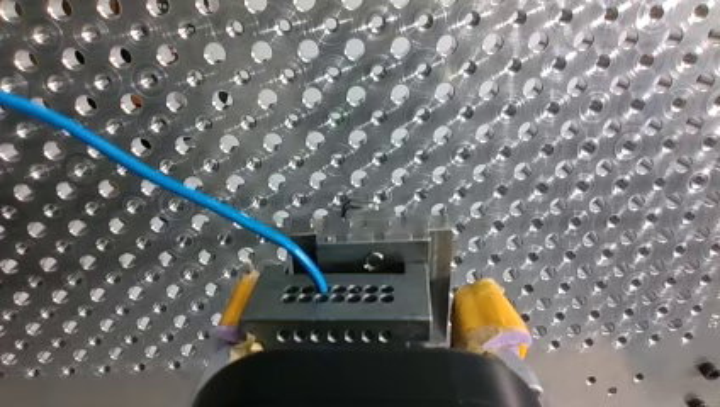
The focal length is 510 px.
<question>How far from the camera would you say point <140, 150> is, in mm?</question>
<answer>238 mm</answer>
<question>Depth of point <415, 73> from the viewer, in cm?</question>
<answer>22.7 cm</answer>
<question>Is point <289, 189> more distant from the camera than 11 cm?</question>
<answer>Yep</answer>
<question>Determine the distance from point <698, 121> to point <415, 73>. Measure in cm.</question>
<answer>13.7 cm</answer>
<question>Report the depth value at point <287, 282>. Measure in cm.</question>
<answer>12.7 cm</answer>
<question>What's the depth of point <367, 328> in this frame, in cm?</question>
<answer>12.0 cm</answer>
